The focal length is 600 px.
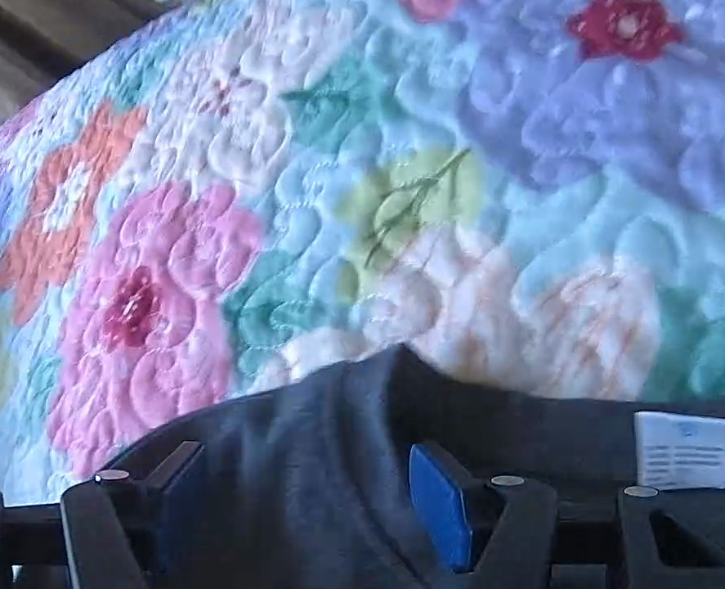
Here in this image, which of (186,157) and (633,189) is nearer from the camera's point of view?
(633,189)

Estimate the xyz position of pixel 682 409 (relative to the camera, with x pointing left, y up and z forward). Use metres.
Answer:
(-0.089, -0.031, 0.151)

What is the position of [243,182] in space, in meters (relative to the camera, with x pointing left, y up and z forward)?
(0.058, 0.055, 0.292)

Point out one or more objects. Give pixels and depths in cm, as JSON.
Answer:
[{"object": "bed", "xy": [476, 118], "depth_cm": 23.2}]

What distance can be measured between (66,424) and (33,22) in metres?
0.958

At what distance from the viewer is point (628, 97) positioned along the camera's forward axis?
19.9 cm

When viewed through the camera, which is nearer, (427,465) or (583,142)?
(427,465)

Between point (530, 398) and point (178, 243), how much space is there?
19.5cm

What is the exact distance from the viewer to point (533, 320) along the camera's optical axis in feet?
0.615

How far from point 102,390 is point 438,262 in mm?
179

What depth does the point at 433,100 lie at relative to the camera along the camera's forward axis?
24.8 cm

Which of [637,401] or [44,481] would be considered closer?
[637,401]

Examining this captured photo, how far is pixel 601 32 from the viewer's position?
21.7cm

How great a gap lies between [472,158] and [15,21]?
1.057 metres

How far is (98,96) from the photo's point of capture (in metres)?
0.474

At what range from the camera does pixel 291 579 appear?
0.159m

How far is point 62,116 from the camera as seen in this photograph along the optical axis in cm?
50.7

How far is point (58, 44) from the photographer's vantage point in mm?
963
